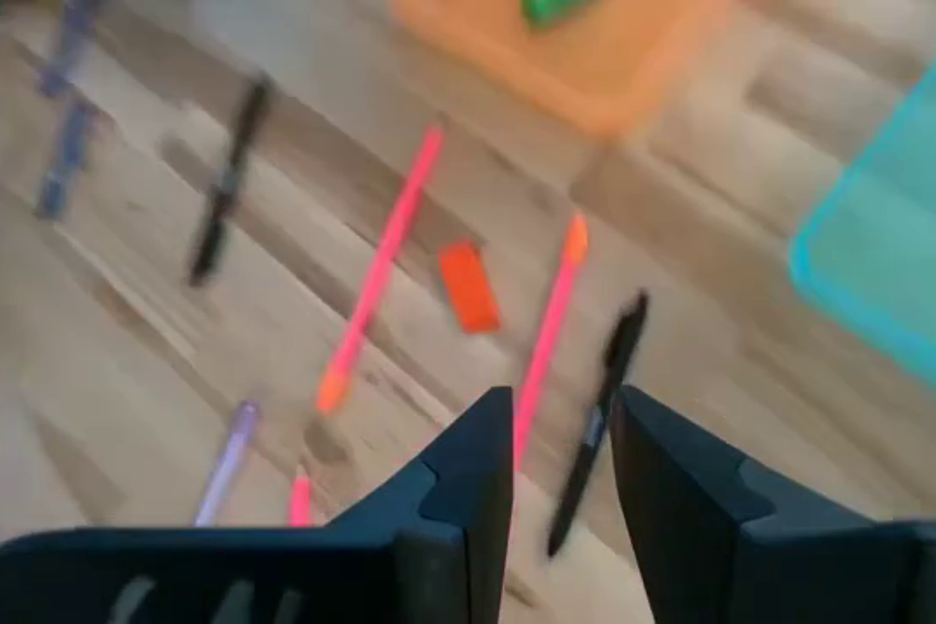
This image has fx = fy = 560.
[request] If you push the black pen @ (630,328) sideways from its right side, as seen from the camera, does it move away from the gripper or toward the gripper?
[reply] toward the gripper
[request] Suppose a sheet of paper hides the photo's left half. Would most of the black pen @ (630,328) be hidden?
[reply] no
